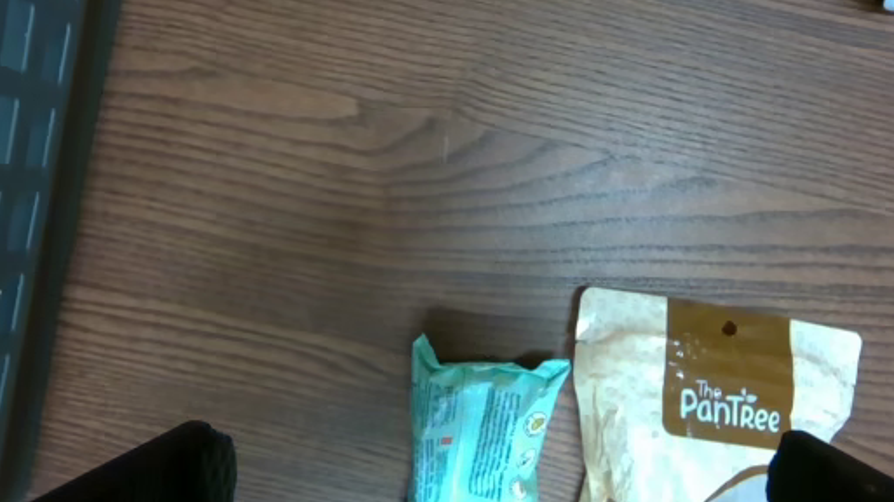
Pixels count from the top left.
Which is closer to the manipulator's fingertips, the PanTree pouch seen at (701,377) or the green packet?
green packet

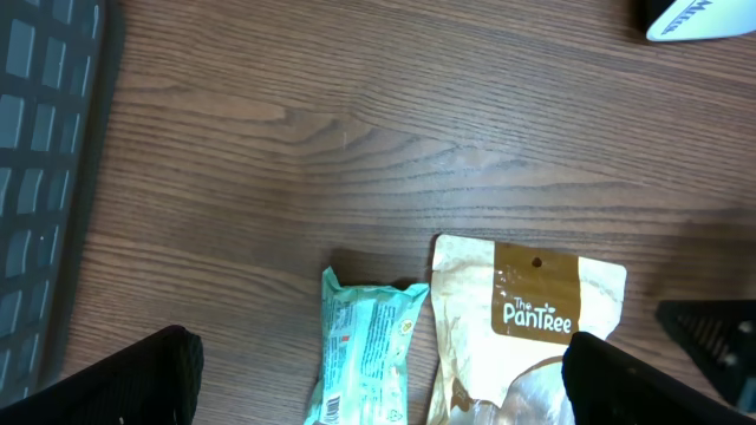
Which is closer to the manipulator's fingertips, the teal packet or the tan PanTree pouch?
teal packet

